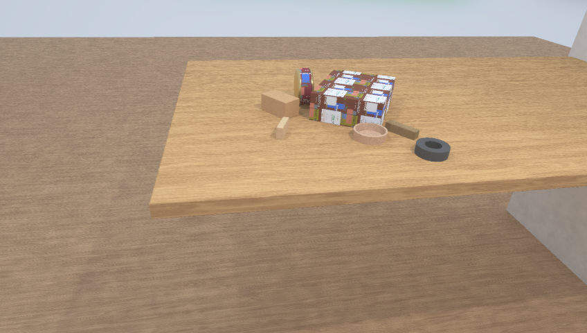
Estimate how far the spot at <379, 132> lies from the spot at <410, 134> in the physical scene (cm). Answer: 6.1 cm
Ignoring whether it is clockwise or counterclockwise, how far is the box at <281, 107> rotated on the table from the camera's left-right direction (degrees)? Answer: 44°
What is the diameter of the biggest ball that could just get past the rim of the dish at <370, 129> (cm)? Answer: 6.1 cm
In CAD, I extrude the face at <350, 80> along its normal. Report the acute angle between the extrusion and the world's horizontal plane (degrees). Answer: 90°
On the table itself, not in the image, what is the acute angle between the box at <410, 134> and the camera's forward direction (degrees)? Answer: 47°
